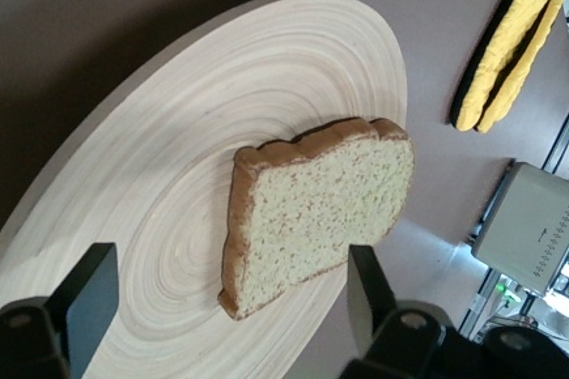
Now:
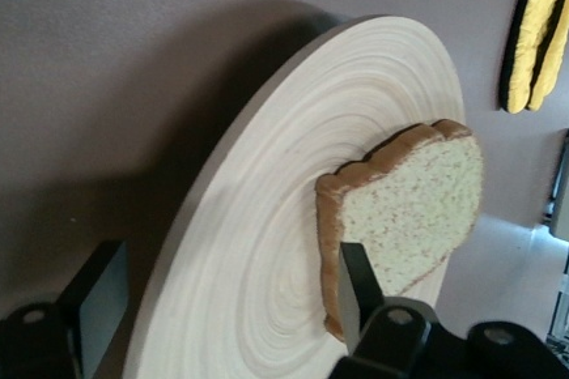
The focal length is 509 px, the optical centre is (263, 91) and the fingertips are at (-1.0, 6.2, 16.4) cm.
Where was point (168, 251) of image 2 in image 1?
[39, 185]
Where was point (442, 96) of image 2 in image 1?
[387, 94]
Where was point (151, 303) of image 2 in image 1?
[7, 238]
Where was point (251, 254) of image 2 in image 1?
[148, 211]
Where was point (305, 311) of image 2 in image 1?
[200, 281]
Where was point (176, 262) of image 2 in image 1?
[46, 199]
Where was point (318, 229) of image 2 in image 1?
[229, 201]
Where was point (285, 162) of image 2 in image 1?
[204, 124]
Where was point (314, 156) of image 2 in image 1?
[238, 125]
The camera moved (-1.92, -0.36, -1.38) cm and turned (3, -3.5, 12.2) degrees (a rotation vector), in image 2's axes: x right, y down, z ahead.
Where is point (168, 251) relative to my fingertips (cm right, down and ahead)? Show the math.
In image 1: (39, 185)
Lens distortion: small
Without the rotation = (39, 185) rotated by (-3, 3.5, -12.2) degrees = (99, 252)
Parallax in x = 99 - 168 = -69 px
Pixels from centre = 99 - 263 = -164 px
Depth = (focal length * move right - pixels from centre * move ahead) / parallax = (509 * (-1.92) - (-164) * (-1.38)) / (-69) = (-977.28 - 226.32) / (-69) = -1203.6 / (-69) = 17.4 cm
Right of the camera = (x - centre x) * depth / focal length = (168 - 263) * 17.4 / 509 = -3.2 cm
Down from the camera = (y - centre y) * depth / focal length = (251 - 91) * 17.4 / 509 = 5.5 cm
From the fingertips = (right, down, depth) - fingertips = (-3.2, 5.5, 17.4) - (-1.0, 6.2, 16.4) = (-2.2, -0.7, 1.0) cm
Would the fingertips close on that exact spot? maybe
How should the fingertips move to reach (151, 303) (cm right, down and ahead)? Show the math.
In image 1: (7, 238)
Lens distortion: small
Without the rotation = (7, 238) rotated by (-3, 3.5, -12.2) degrees = (79, 310)
Parallax in x = 79 - 151 = -72 px
Pixels from centre = 79 - 263 = -184 px
Depth = (focal length * move right - pixels from centre * move ahead) / parallax = (509 * (-1.92) - (-184) * (-1.38)) / (-72) = (-977.28 - 253.92) / (-72) = -1231.2 / (-72) = 17.1 cm
Right of the camera = (x - centre x) * depth / focal length = (151 - 263) * 17.1 / 509 = -3.8 cm
Down from the camera = (y - centre y) * depth / focal length = (303 - 91) * 17.1 / 509 = 7.1 cm
From the fingertips = (right, down, depth) - fingertips = (-3.8, 7.1, 17.1) - (-1.0, 6.2, 16.4) = (-2.8, 0.9, 0.7) cm
Would the fingertips close on that exact spot? maybe
